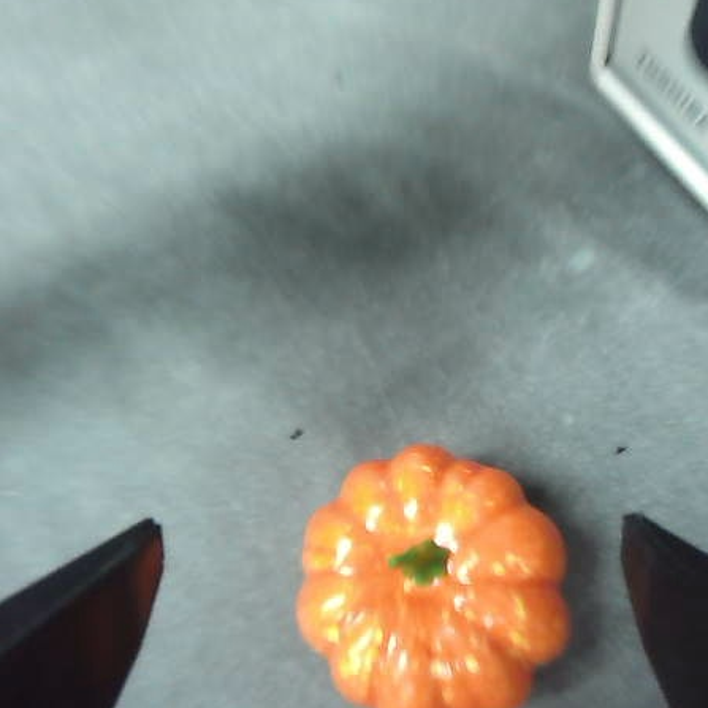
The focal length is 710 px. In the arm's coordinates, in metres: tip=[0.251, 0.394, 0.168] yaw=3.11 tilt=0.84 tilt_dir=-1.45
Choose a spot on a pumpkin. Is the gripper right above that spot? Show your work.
Pumpkin: pixel (433, 583)
Where the gripper would land: (441, 608)
Error right in the image: about -0.002 m
Error up in the image: about 0.007 m
Image right, in the arm's axes = (cos(yaw), sin(yaw)) = (cos(3.11), sin(3.11)) = (-1.000, 0.032)
Image up, in the arm's axes = (-sin(yaw), cos(yaw)) = (-0.032, -1.000)
Move = error right * image right + error up * image up = -0.002 * (-1.000, 0.032) + 0.007 * (-0.032, -1.000) = (0.002, -0.007) m
Target = tip + move = (0.251, 0.394) + (0.002, -0.007) = (0.253, 0.387) m
Length of the move = sqrt(0.002^2 + (-0.007)^2) = 0.007 m
Lined up (within 0.02 m)? 0.007 < 0.02, so yes
